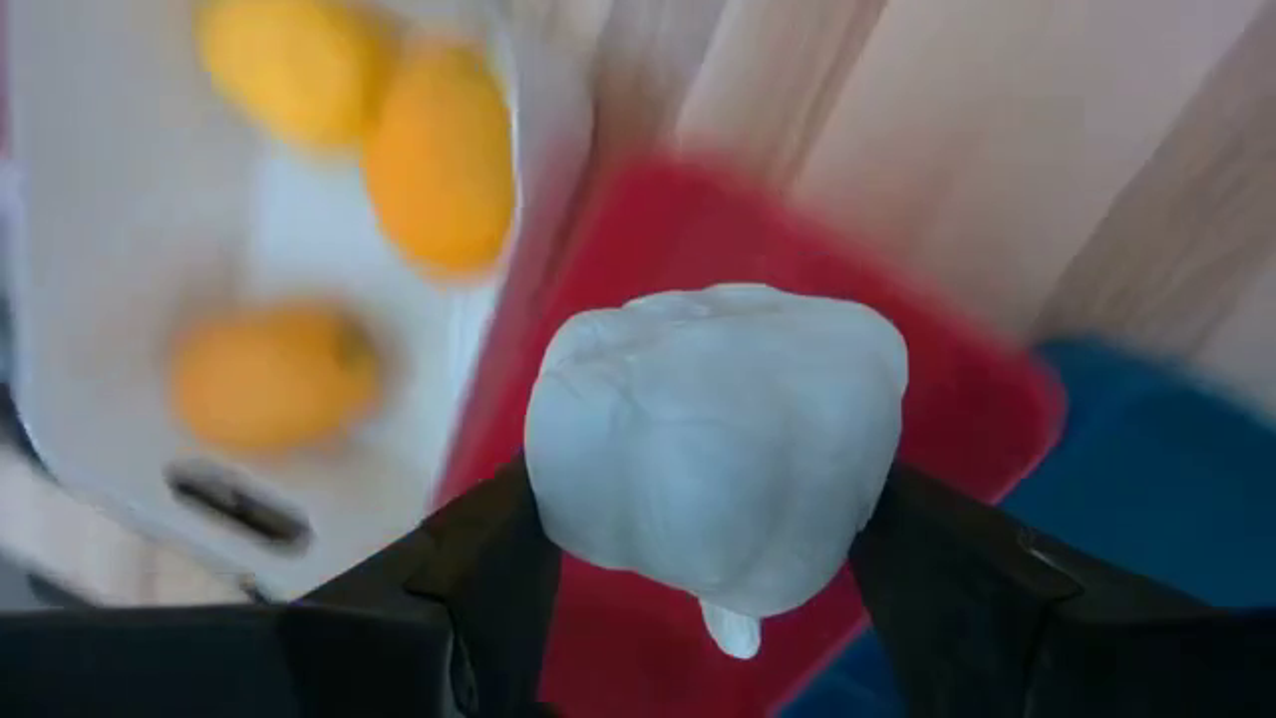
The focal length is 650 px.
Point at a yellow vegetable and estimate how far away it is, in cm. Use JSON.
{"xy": [294, 50], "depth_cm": 18.6}
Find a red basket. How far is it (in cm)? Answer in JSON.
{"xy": [684, 232], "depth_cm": 22.3}
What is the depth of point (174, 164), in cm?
21.2
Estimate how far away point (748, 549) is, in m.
0.09
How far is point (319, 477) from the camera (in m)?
0.26
